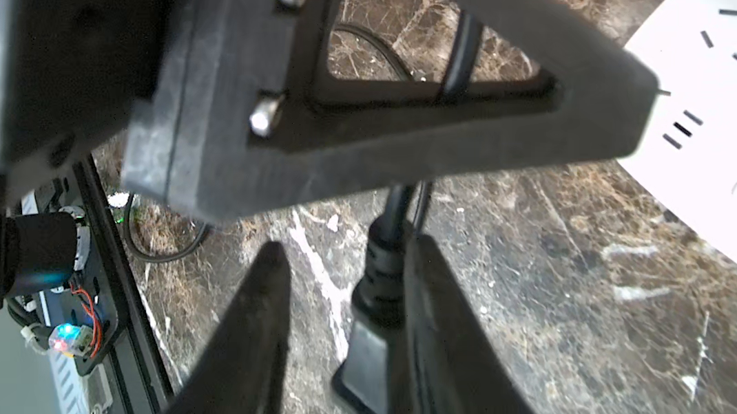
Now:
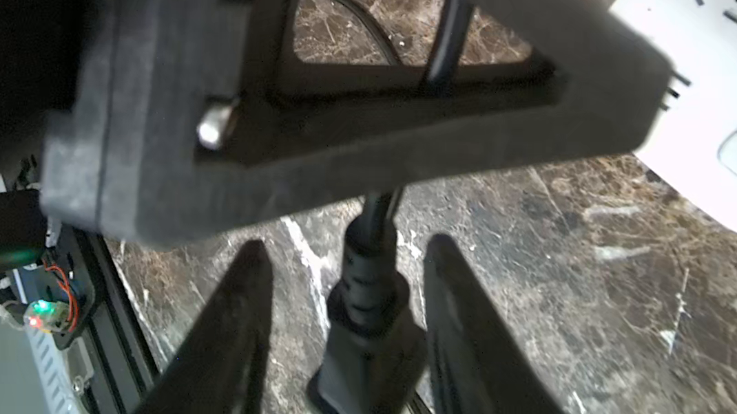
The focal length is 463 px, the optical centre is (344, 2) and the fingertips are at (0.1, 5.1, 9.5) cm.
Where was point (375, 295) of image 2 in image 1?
[394, 292]
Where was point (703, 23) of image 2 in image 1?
[713, 64]
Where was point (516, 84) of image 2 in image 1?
[522, 96]
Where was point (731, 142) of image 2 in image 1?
out of view
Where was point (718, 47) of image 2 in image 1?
[728, 87]
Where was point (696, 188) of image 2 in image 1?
[711, 228]
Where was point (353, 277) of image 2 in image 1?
[376, 270]
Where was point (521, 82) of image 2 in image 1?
[527, 95]
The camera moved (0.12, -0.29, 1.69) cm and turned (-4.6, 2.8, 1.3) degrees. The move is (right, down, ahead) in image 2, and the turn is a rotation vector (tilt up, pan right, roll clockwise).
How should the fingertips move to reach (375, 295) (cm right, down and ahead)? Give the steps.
In image 1: (394, 292)
Lens distortion: small
Corrected for the turn = (394, 292) rotated by (4.6, -2.8, -1.3) degrees = (375, 241)
Shift in y = 241 - 295 = -54 px
Pixels from centre = 241 - 2 = 239 px
Depth = (focal length × move down - pixels from centre × move ahead) / shift = (463 × (-0.29) - 239 × 1.69) / (-54) = (-134.27 - 403.91) / (-54) = -538.18 / (-54) = 10.0 cm
Right of the camera ≈ 0.7 cm
Down from the camera ≈ 5.9 cm
Offset = (right, down, depth) - fingertips = (0.7, 5.9, 10.0) - (0.1, 5.1, 9.5) = (0.6, 0.8, 0.5) cm
Between the fingers? yes
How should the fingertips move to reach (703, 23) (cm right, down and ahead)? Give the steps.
In image 1: (713, 64)
Lens distortion: small
Corrected for the turn = (713, 64) rotated by (4.6, -2.8, -1.3) degrees = (676, 17)
Shift in x = 676 - 703 = -27 px
Pixels from centre = 676 - 344 = 332 px
Depth = (focal length × move right - pixels from centre × move ahead) / shift = (463 × 0.12 - 332 × 1.69) / (-27) = (55.56 - 561.08) / (-27) = -505.52 / (-27) = 18.7 cm
Right of the camera = (x - centre x) × depth / focal length = (703 - 344) × 18.7 / 463 = 14.5 cm
Down from the camera = (y - centre y) × depth / focal length = (23 - 2) × 18.7 / 463 = 0.8 cm
Offset = (right, down, depth) - fingertips = (14.5, 0.8, 18.7) - (0.1, 5.1, 9.5) = (14.4, -4.3, 9.2) cm
Between the fingers? no
